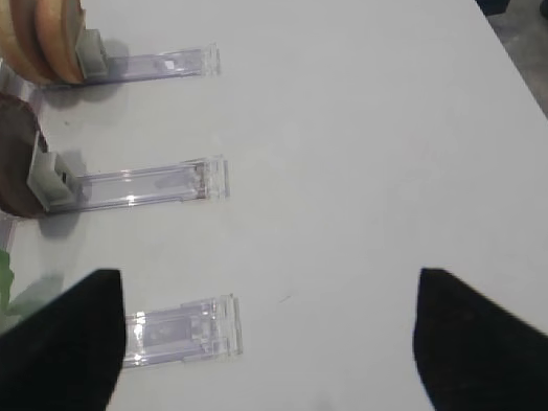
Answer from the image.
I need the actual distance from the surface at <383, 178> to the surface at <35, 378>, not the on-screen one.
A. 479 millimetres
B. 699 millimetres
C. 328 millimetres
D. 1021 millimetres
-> C.
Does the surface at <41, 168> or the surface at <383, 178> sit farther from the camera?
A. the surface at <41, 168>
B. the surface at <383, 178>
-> B.
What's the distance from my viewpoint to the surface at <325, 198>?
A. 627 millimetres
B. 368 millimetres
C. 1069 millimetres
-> B.
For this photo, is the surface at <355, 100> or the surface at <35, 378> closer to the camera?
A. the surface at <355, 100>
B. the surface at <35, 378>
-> B.
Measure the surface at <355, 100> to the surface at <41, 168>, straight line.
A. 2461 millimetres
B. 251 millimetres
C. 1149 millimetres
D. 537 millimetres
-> B.
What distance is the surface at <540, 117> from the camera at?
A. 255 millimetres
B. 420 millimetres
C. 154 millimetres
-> B.
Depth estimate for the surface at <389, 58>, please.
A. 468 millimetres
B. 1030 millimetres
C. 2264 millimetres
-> A.
